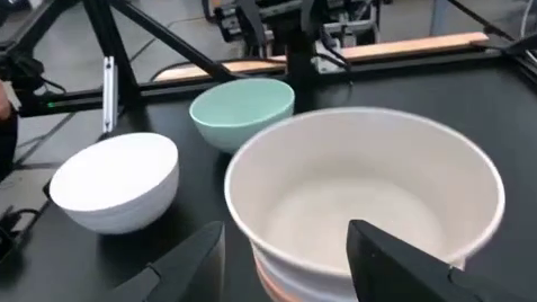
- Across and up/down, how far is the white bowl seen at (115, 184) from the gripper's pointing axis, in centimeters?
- 19 cm left and 13 cm down.
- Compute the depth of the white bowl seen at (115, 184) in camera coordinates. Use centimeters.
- Roughly 48 cm.
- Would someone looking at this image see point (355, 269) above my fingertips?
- No.
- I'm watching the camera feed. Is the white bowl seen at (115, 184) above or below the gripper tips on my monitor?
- Above.
